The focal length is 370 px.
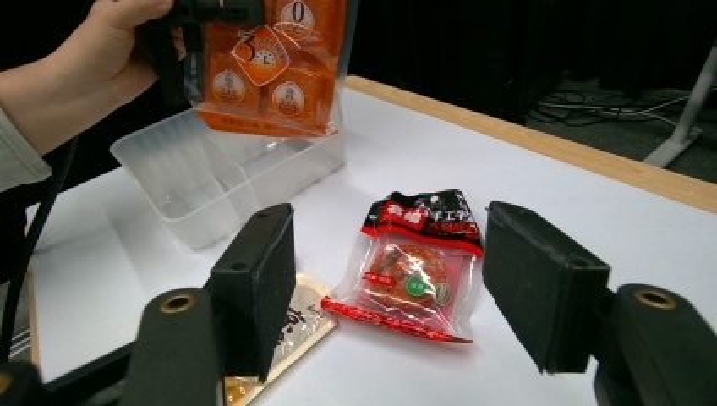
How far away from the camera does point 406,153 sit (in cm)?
46.5

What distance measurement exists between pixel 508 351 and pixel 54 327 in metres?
0.389

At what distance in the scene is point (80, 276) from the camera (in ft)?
1.248

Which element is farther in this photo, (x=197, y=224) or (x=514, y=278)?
(x=197, y=224)

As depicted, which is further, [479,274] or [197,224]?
[197,224]

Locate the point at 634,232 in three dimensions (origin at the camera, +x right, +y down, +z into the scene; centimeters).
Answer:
(24.0, 2.5, 31.5)

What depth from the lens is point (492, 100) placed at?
1665 millimetres

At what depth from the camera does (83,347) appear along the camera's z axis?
311 mm

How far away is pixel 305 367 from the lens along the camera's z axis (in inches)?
10.47

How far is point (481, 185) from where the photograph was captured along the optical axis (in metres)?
0.395

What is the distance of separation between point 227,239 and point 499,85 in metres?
1.542

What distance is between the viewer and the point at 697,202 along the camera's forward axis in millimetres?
343

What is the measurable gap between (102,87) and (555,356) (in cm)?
41.8

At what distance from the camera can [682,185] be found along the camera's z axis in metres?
0.370

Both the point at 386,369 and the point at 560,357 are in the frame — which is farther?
the point at 386,369

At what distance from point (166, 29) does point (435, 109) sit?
378mm

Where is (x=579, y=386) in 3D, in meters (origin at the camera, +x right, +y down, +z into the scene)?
(0.140, 0.116, 0.230)

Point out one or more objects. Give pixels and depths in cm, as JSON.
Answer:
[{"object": "red packet", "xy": [416, 263], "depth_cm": 29.7}]
